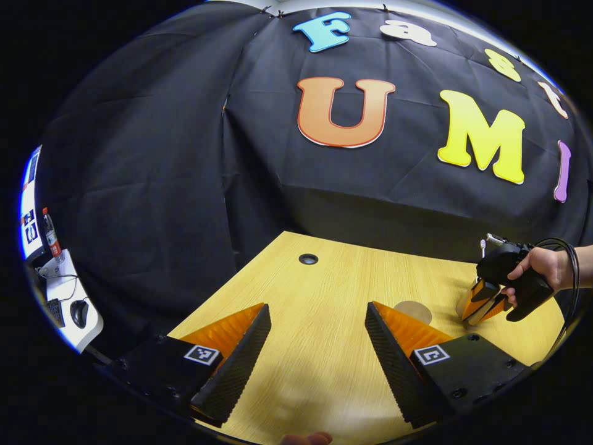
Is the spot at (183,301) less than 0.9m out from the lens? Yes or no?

yes

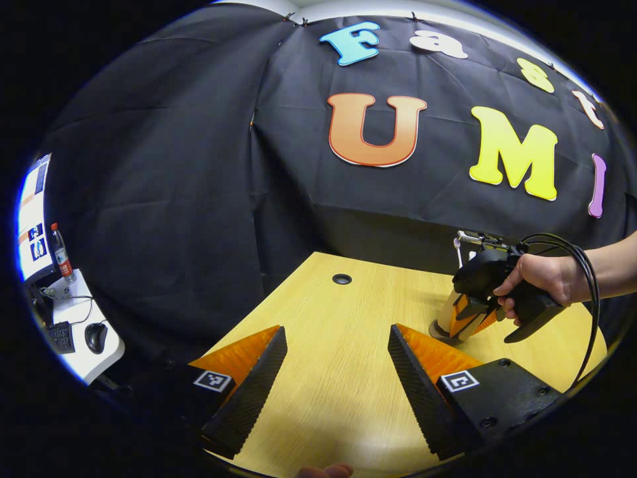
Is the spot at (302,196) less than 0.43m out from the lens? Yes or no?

no

